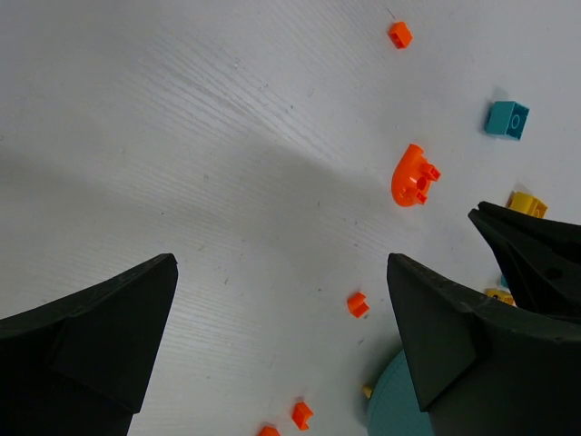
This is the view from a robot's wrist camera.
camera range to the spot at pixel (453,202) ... 14 in.
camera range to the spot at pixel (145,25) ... 7 in.
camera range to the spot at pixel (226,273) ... 10 in.
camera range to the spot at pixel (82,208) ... 7 in.
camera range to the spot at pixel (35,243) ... 7 in.
